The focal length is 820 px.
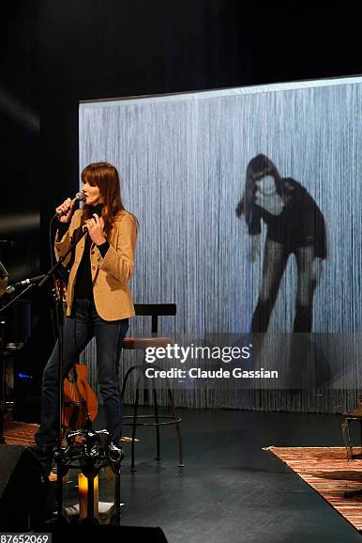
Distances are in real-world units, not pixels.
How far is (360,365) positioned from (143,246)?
2.05m

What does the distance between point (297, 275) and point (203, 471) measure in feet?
8.27

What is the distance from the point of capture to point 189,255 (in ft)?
22.2

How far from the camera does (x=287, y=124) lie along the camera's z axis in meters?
6.54

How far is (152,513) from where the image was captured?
3441mm

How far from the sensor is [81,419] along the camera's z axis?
433cm

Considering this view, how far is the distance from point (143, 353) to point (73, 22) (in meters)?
2.94

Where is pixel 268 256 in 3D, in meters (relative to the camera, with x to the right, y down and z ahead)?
(0.71, -0.12, 6.58)

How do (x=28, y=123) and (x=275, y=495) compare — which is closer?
(x=275, y=495)

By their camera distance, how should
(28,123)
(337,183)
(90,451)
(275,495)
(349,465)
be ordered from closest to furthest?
(90,451), (275,495), (349,465), (337,183), (28,123)

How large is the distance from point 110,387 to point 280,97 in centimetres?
353

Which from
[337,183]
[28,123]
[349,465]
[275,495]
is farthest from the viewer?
[28,123]

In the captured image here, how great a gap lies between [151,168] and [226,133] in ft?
2.31

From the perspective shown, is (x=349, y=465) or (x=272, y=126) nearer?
(x=349, y=465)

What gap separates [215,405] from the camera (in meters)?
6.76

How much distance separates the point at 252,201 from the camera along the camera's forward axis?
21.8 ft

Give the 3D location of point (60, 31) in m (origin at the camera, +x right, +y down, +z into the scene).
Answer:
(-1.06, -2.11, 7.16)

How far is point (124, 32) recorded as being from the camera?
694 cm

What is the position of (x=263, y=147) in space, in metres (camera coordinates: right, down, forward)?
(0.67, -1.01, 6.63)

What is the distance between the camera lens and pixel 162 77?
6.82m

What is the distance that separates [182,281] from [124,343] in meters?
2.13

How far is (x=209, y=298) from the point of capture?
6.72 m

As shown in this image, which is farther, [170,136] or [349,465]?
[170,136]
